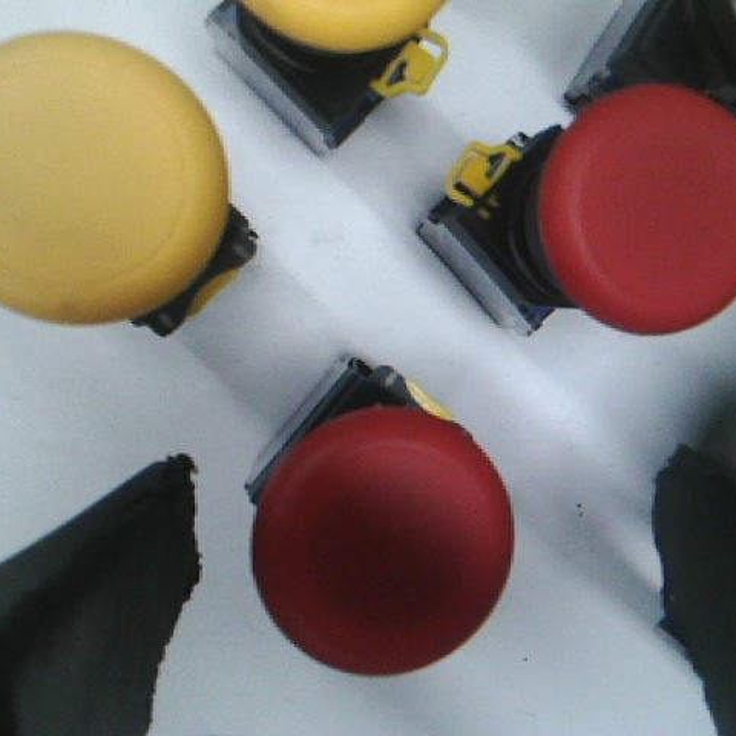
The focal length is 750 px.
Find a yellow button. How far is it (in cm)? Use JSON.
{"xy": [80, 178], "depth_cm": 9.7}
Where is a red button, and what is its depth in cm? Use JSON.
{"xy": [382, 538], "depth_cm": 10.7}
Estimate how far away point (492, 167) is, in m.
0.148
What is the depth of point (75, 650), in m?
0.078
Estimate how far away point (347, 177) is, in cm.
17.9
